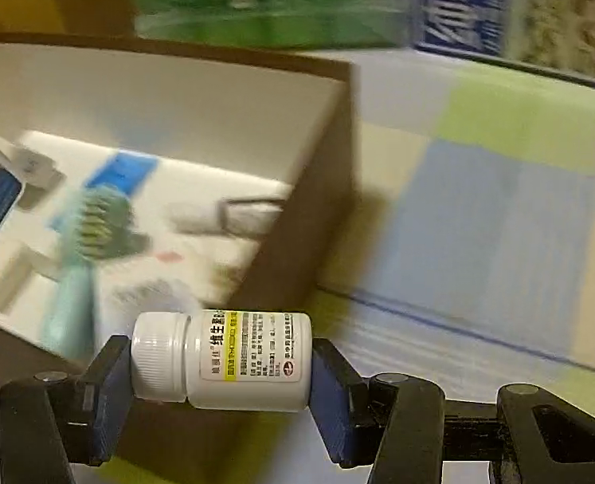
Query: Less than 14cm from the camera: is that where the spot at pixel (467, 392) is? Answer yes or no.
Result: No.
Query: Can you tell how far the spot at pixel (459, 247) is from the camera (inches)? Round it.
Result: 16in.
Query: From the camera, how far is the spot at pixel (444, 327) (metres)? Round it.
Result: 0.37m.
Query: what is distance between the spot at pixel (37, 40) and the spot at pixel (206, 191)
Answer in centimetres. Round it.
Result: 19cm.
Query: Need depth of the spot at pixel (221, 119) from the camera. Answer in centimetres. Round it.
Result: 43cm.
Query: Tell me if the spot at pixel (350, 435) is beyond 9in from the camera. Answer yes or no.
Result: No.
